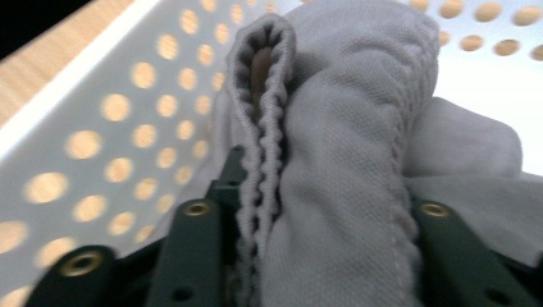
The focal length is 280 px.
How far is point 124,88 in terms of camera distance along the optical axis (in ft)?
0.281

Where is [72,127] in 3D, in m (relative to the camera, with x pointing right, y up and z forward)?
(-0.054, 0.007, 0.075)

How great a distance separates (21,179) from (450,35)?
0.173m

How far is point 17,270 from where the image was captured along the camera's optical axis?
0.072 meters

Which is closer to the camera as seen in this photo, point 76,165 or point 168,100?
point 76,165

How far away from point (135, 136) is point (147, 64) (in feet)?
0.079

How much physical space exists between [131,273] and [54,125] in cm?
4.3

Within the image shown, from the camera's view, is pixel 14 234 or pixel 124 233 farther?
pixel 124 233

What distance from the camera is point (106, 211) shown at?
91 mm

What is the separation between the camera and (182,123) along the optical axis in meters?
0.112

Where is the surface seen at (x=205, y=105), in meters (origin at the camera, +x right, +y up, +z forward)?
(-0.025, 0.018, 0.107)

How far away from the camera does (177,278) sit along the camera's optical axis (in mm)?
49

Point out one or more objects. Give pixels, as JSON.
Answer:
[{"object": "grey knitted cloth", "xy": [346, 166]}]

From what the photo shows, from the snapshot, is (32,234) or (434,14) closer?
(32,234)

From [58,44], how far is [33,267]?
0.229 meters

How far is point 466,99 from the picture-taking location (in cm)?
13.5

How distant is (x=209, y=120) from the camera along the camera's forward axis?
10.7 cm

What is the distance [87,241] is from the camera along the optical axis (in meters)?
0.086
